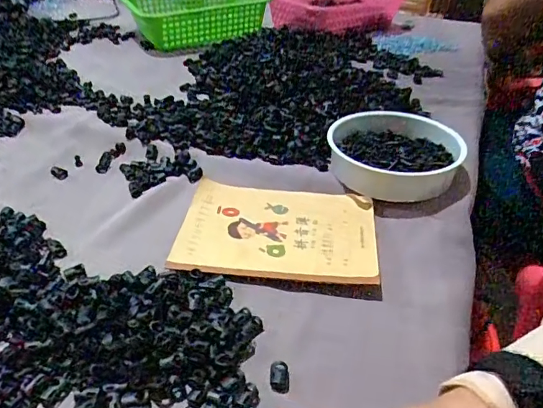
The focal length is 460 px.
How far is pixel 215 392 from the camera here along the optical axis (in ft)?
1.16

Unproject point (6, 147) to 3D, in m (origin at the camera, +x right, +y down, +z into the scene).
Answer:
(-0.380, -0.082, 0.665)

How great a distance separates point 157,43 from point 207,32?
4.46 inches

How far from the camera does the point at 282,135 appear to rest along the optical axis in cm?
62.2

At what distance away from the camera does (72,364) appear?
36.5cm

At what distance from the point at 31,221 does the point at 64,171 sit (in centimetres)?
11.1

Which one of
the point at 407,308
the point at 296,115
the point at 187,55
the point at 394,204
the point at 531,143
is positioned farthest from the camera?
the point at 187,55

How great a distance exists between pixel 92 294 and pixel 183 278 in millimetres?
81

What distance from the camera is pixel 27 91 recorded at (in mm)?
738

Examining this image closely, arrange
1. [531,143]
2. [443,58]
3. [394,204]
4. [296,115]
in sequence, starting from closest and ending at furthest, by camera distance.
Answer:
[394,204] < [296,115] < [531,143] < [443,58]

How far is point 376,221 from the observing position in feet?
1.71

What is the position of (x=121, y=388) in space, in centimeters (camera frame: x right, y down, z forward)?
(-11.4, 14.0, 35.3)

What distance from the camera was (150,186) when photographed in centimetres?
58.4

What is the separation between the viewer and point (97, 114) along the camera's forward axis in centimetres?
70.5

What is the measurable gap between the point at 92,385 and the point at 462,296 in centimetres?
34.0

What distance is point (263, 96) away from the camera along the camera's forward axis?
68.7 centimetres

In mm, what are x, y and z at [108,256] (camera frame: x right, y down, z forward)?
(-171, 55, 487)

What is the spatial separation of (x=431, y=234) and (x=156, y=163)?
359mm

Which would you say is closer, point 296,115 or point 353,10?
point 296,115

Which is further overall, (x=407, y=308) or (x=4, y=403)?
(x=407, y=308)

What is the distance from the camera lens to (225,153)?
61.8 centimetres

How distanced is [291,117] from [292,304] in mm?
296
